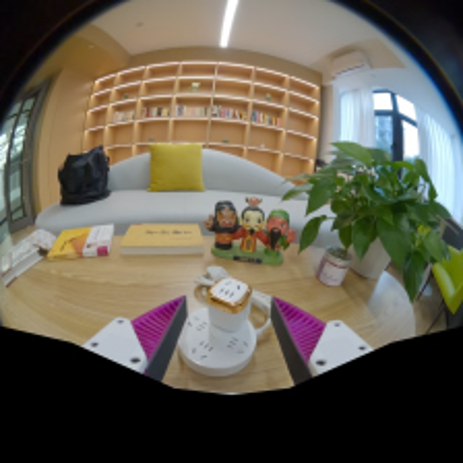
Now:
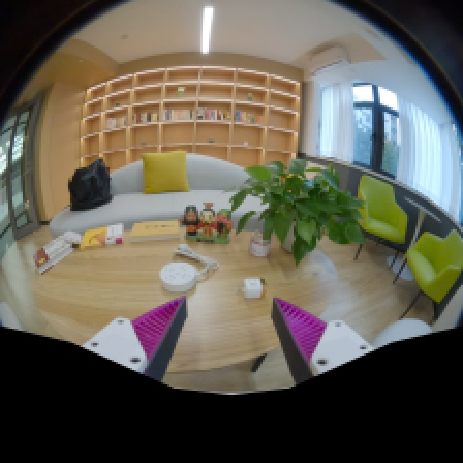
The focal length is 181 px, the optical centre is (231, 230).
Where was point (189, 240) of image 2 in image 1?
[220, 258]
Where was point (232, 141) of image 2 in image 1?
[248, 143]
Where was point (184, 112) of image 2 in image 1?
[198, 109]
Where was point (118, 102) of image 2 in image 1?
[128, 94]
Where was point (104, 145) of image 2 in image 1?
[109, 140]
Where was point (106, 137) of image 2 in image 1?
[112, 131]
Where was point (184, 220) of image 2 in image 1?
[214, 223]
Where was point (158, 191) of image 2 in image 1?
[166, 188]
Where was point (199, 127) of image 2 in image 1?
[213, 125]
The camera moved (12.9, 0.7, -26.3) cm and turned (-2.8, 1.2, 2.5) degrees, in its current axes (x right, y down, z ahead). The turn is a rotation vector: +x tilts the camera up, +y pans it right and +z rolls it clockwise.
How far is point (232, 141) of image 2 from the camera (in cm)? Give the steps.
In image 1: (248, 143)
Lens distortion: too large to triangulate
Depth ~ 273.8 cm
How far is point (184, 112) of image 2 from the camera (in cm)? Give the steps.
In image 1: (198, 109)
Lens distortion: too large to triangulate
Depth ~ 238.4 cm
